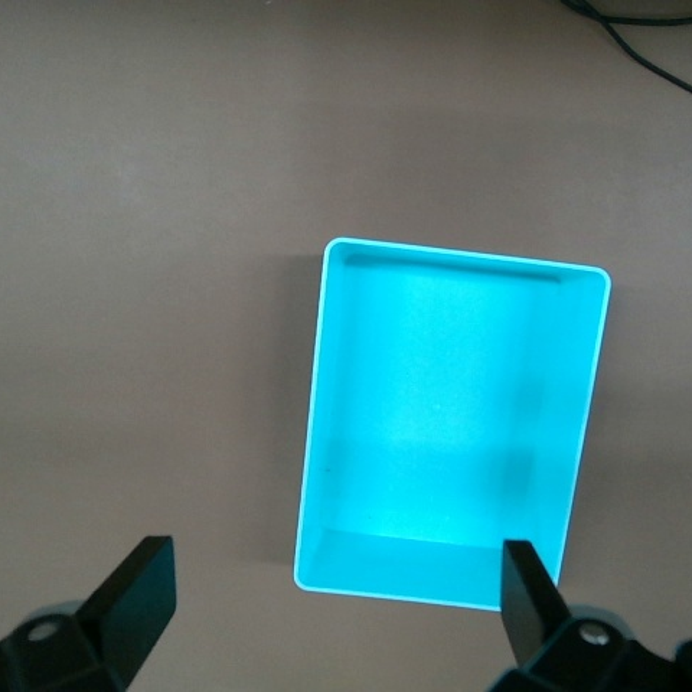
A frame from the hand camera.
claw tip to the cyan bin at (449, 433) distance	43.7 cm
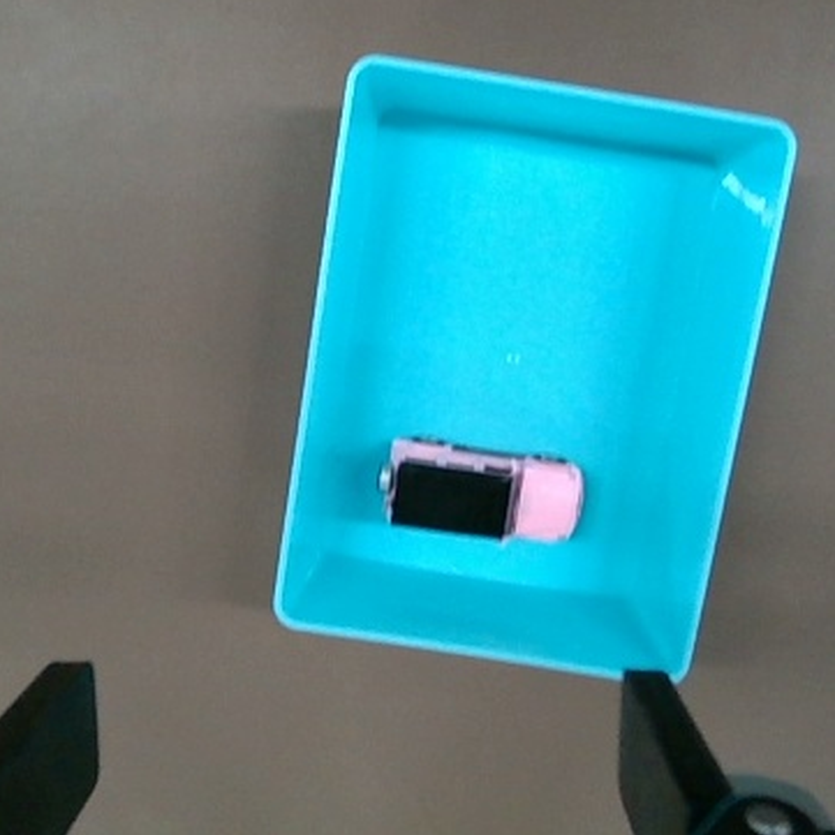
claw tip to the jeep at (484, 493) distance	38.9 cm
